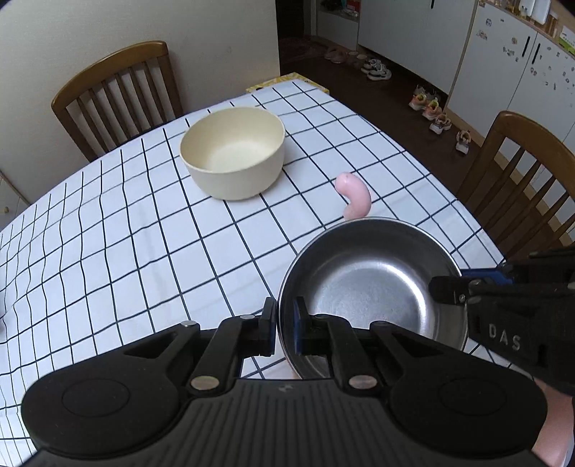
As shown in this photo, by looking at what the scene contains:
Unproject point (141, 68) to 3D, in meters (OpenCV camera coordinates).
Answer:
(-0.504, -0.608, 0.709)

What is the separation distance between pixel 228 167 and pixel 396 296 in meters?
0.24

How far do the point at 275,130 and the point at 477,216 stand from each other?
65.6cm

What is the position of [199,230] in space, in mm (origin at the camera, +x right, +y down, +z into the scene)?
(-88, -10, 271)

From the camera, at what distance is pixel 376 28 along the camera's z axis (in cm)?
155.7

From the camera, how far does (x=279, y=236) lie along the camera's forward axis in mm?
263

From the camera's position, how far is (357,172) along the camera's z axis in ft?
0.99

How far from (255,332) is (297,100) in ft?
1.26

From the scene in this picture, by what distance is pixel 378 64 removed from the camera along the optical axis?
1735mm

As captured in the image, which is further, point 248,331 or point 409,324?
point 409,324

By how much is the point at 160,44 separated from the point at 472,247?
976mm

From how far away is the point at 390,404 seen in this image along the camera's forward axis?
50 mm

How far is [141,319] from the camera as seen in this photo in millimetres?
225

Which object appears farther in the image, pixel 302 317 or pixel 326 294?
pixel 326 294

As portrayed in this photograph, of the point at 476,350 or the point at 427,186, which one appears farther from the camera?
the point at 427,186

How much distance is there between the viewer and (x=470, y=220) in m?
0.26

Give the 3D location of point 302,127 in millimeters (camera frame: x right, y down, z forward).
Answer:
(25, -154, 347)

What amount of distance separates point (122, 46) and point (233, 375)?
103.5 cm

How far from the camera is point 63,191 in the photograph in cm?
32.0

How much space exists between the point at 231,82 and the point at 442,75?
57.08 inches

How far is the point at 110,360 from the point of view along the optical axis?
0.06 m

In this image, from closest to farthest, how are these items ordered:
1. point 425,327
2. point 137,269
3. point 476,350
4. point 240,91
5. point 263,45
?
point 425,327 < point 476,350 < point 137,269 < point 263,45 < point 240,91

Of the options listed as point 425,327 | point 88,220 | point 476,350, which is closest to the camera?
point 425,327
